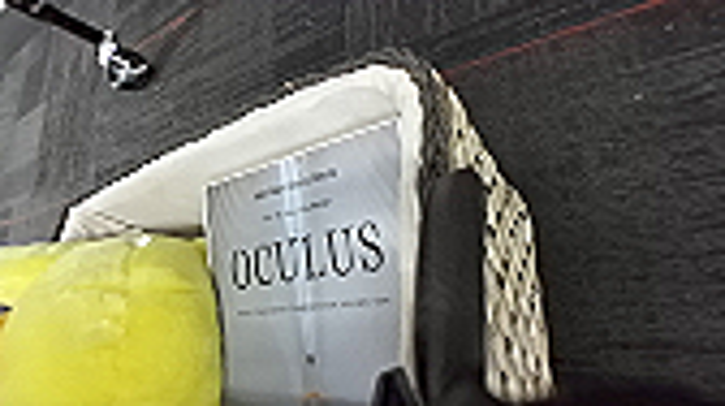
Of the spot at (23, 140) and the spot at (718, 300), the one with the larger depth is the spot at (23, 140).
The segment joining the spot at (23, 140) and the spot at (718, 300) has a length of 1.478m.
The distance between the lens and the spot at (649, 71) is 0.291m.
Between the spot at (684, 278) and the spot at (122, 144), the one that lies farther from the camera is the spot at (122, 144).
The distance from the camera to the spot at (602, 321) is 0.279m.
The depth at the spot at (602, 360) is 0.275m.
